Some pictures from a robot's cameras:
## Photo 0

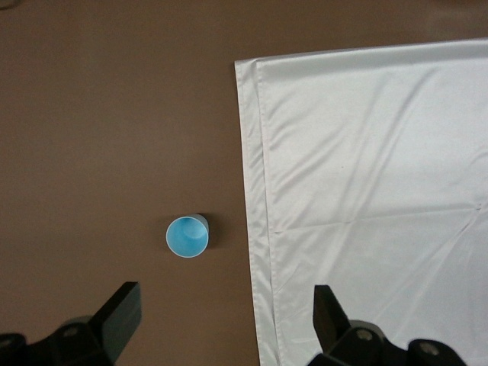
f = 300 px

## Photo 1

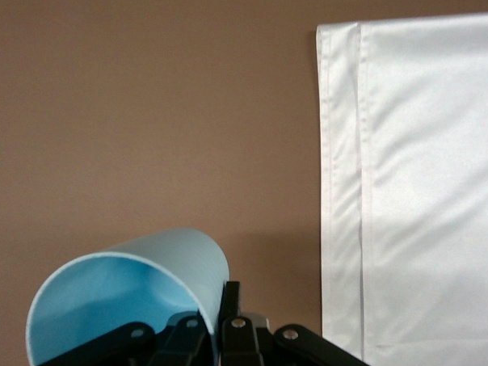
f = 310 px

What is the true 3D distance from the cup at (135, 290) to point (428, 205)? Somewhere around 30.6 centimeters.
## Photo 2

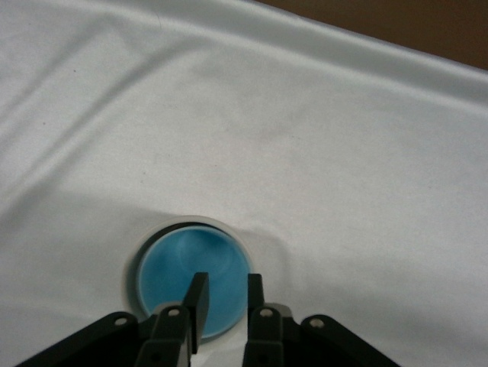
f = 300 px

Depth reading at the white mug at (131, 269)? I'd estimate 19.9 centimeters.
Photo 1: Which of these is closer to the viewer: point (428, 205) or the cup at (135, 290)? The cup at (135, 290), I think.
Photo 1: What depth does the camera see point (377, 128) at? 34.2 centimeters from the camera.
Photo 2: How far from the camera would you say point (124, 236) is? 28.3 centimeters.
